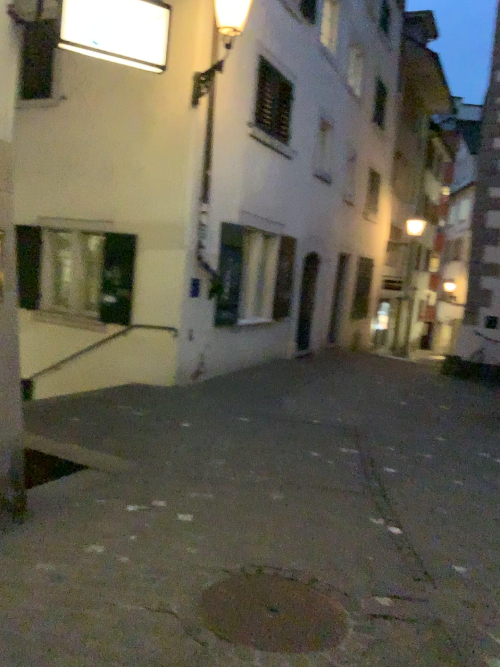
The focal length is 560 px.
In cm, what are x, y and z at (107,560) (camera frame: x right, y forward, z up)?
(-75, 293, -123)

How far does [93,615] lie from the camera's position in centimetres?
238

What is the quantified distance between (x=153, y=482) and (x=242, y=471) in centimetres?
81

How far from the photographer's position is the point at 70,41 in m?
3.57

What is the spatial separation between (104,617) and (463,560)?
221 centimetres

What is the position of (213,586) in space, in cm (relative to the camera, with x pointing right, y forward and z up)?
(-18, 278, -130)

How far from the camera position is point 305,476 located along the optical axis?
4816 mm

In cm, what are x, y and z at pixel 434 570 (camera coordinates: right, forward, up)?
(109, 327, -143)

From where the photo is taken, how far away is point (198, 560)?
10.0 ft

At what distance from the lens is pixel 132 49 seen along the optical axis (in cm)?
374

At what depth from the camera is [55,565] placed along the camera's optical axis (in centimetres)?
281

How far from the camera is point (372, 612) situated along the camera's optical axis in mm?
2730

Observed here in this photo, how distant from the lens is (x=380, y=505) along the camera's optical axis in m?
4.28

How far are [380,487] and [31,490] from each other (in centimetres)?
277

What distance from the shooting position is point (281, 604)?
269 centimetres
